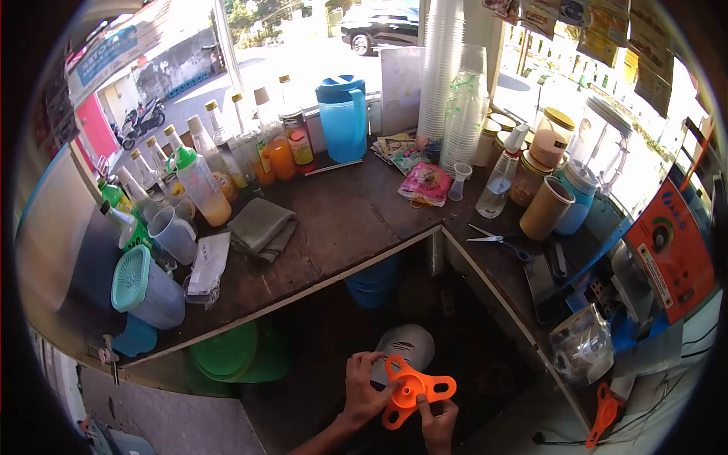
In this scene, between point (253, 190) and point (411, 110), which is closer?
point (253, 190)

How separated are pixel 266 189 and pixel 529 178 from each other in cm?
73.7

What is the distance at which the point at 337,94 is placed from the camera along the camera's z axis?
0.470 m

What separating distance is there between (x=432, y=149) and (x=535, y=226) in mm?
339

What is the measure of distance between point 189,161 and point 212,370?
29.68 inches

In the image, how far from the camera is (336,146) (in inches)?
24.07

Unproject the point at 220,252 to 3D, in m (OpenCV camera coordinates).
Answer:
(-0.368, 0.055, 0.479)

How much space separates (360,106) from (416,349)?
569 mm

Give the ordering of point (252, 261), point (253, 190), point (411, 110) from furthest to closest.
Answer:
point (411, 110), point (253, 190), point (252, 261)

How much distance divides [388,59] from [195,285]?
0.737 m

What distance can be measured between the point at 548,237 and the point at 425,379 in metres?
0.421

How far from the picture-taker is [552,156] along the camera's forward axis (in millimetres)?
410

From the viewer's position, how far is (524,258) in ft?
1.365

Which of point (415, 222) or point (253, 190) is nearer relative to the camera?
point (415, 222)

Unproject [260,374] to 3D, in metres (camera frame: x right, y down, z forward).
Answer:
(-0.468, 0.609, 0.763)

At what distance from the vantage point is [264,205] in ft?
1.703

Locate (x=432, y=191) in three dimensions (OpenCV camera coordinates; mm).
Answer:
(144, -92, 538)

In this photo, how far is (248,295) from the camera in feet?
1.348

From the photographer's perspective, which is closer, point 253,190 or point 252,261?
point 252,261

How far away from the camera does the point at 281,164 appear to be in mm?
590

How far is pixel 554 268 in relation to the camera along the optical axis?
39.4 centimetres

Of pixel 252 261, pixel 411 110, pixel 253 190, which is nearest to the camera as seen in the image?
pixel 252 261

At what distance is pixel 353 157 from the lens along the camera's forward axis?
627mm
